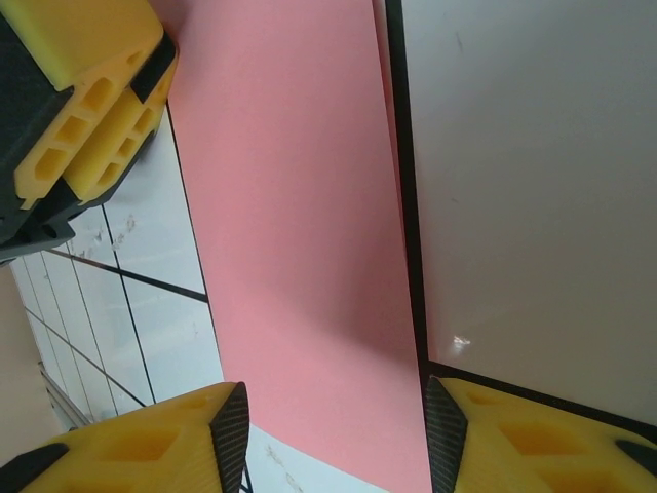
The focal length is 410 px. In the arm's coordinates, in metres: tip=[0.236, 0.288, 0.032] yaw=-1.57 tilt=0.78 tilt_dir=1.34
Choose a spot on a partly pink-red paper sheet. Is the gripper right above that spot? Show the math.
Partly pink-red paper sheet: pixel (279, 105)
Where the gripper would land: (387, 365)
Offset right in the picture ≈ -0.036 m
Offset up in the picture ≈ 0.065 m
Picture right, in the arm's axes = (cos(yaw), sin(yaw)) = (cos(-1.57), sin(-1.57)) = (0.001, -1.000)
Picture up, in the arm's axes = (-sin(yaw), cos(yaw)) = (1.000, 0.001)
Move = offset right × picture right + offset up × picture up = -0.036 × (0.001, -1.000) + 0.065 × (1.000, 0.001) = (0.065, 0.036) m
Target = tip + move = (0.236, 0.288) + (0.065, 0.036) = (0.301, 0.324) m
Distance to move = √(0.065² + 0.036²) = 0.074 m
Lined up (within 0.02 m)? 0.074 ≥ 0.02, so no
